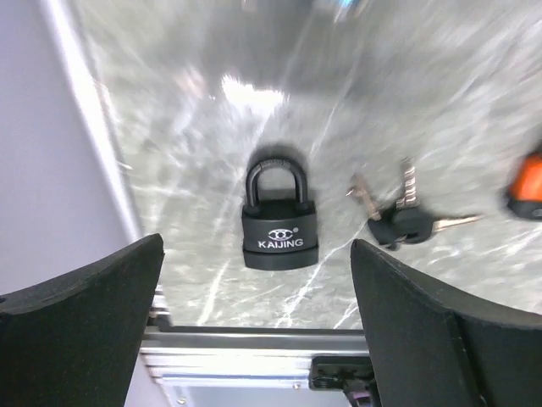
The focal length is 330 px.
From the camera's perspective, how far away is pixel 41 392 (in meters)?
0.07

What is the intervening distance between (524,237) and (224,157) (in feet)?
0.82

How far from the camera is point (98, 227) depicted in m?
0.25

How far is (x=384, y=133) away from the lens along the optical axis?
0.700 ft

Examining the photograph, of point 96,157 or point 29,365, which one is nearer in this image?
point 29,365

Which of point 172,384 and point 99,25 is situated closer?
point 99,25

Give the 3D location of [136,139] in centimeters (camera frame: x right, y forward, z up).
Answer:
(-8.8, 21.9, 4.4)

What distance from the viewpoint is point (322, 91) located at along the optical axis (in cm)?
19.7

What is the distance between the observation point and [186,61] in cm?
18.8

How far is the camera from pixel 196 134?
0.22m

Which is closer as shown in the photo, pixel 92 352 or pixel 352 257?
pixel 92 352

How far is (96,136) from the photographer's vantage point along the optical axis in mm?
221

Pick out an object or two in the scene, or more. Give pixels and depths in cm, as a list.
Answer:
- metal rail (254, 348): 37.9 cm

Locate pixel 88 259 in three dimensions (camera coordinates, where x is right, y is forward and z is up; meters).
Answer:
(-0.136, 0.246, -0.041)

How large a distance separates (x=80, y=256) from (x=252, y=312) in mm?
171

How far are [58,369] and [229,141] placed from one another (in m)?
0.17

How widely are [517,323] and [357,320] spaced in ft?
1.01

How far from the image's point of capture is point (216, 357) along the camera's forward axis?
1.286 ft
